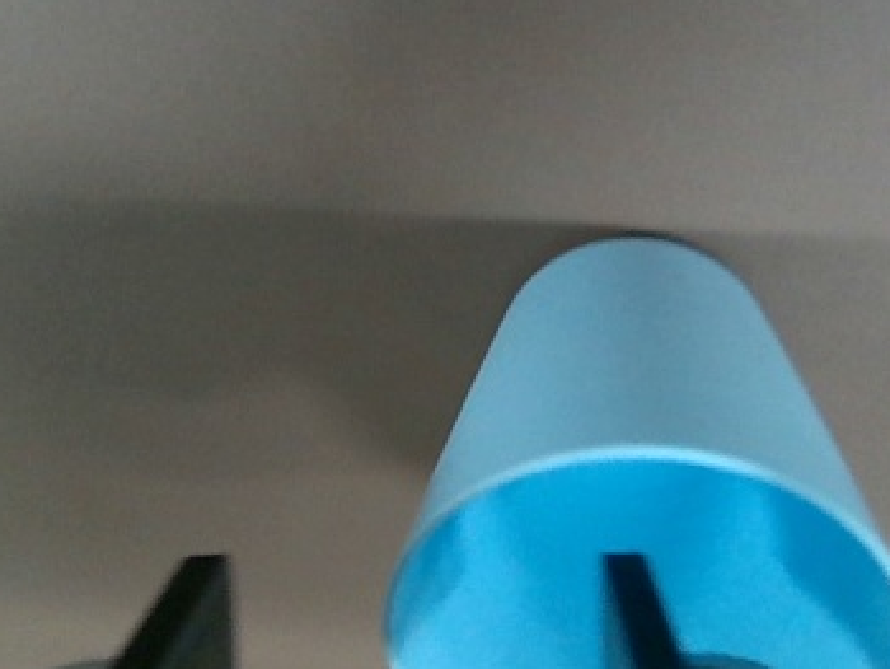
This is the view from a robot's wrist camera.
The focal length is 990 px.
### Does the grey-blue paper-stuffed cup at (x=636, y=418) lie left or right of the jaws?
Confirmed: right.

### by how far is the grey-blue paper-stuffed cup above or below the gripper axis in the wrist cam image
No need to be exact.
Around 37 millimetres up, I think.

